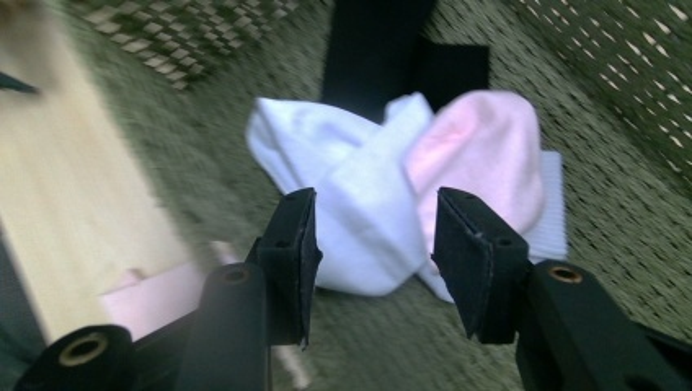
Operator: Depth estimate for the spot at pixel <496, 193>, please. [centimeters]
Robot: 18.4 cm
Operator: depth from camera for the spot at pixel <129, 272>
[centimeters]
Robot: 27.3 cm
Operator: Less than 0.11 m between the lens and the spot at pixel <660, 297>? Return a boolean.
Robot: false
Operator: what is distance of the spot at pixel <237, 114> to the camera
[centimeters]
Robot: 27.6 cm
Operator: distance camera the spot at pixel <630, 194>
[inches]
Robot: 9.0 in
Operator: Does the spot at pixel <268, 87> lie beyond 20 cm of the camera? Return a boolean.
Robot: true
